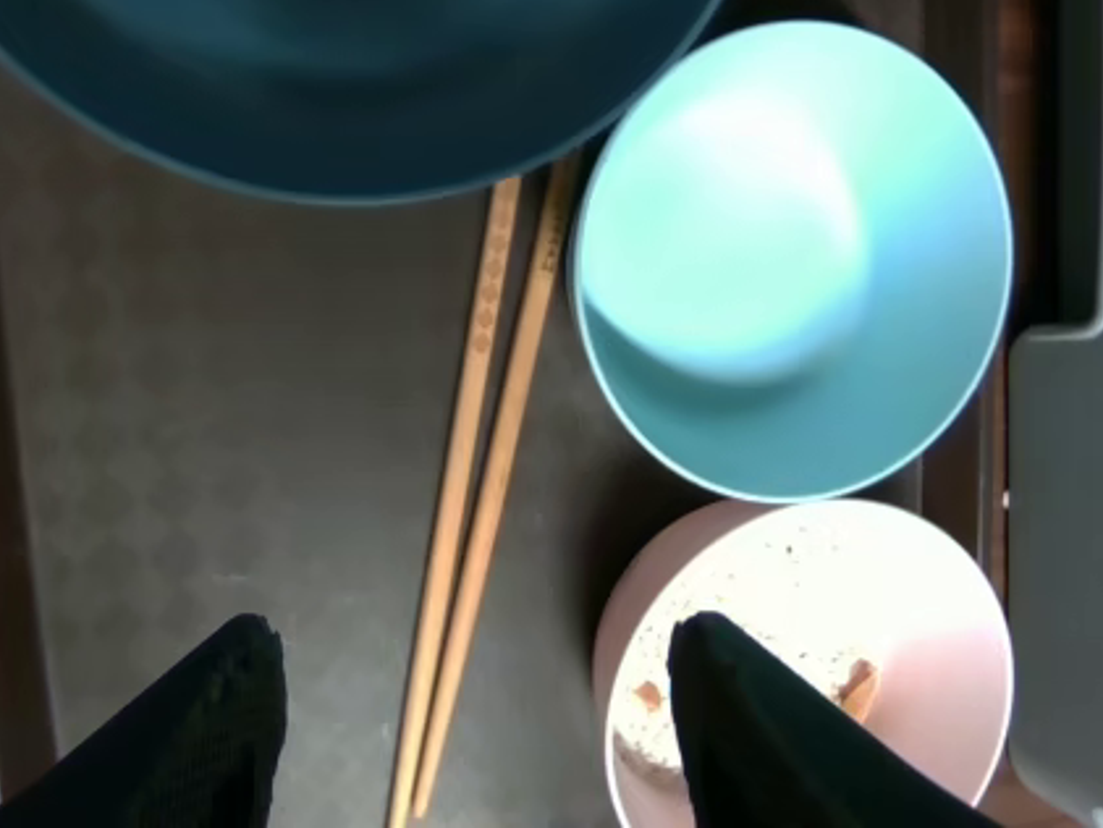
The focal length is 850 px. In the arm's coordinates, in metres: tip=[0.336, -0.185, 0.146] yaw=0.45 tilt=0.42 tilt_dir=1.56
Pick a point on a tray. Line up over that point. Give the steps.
Tray: pixel (192, 339)
Where the gripper would land: (362, 434)
Gap right in the picture ≈ -0.046 m
Gap up in the picture ≈ 0.027 m
Picture right, in the arm's axes = (cos(yaw), sin(yaw)) = (cos(0.45), sin(0.45)) = (0.900, 0.435)
Picture up, in the arm's axes = (-sin(yaw), cos(yaw)) = (-0.435, 0.900)
Move = gap right × picture right + gap up × picture up = -0.046 × (0.900, 0.435) + 0.027 × (-0.435, 0.900) = (-0.053, 0.004) m
New position = tip + move = (0.336, -0.185) + (-0.053, 0.004) = (0.283, -0.181) m
Distance to move = √((-0.053)² + 0.004²) = 0.053 m
Already lined up (within 0.02 m)? 0.053 ≥ 0.02, so no
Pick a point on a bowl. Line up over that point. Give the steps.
Bowl: pixel (792, 268)
Where the gripper would land: (362, 434)
Gap right in the picture ≈ 0.130 m
Gap up in the picture ≈ 0.049 m
Picture right, in the arm's axes = (cos(yaw), sin(yaw)) = (cos(0.45), sin(0.45)) = (0.900, 0.435)
Picture up, in the arm's axes = (-sin(yaw), cos(yaw)) = (-0.435, 0.900)
Move = gap right × picture right + gap up × picture up = 0.130 × (0.900, 0.435) + 0.049 × (-0.435, 0.900) = (0.096, 0.101) m
New position = tip + move = (0.336, -0.185) + (0.096, 0.101) = (0.432, -0.084) m
Distance to move = √(0.096² + 0.101²) = 0.139 m
Already lined up (within 0.02 m)? 0.139 ≥ 0.02, so no
